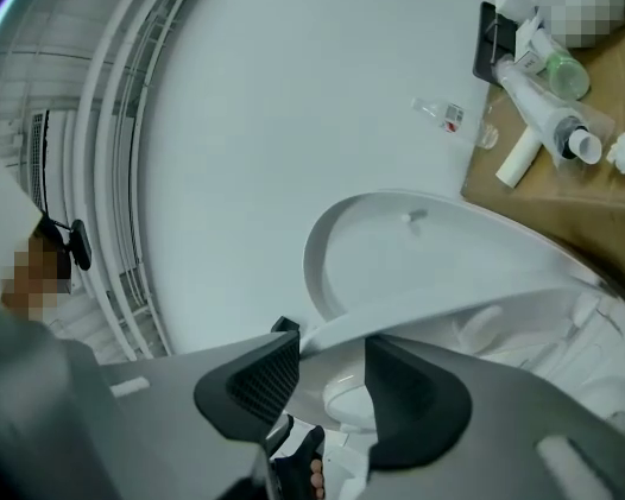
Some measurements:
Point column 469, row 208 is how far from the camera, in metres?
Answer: That's 0.18 metres.
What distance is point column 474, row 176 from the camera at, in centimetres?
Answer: The camera is 32 centimetres from point column 474, row 176.
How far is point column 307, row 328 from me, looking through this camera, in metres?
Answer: Roughly 0.78 metres.
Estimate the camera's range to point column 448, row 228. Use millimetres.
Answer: Close to 229 millimetres.
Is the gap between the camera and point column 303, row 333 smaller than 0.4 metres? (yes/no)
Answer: No
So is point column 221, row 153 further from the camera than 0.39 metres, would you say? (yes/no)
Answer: Yes
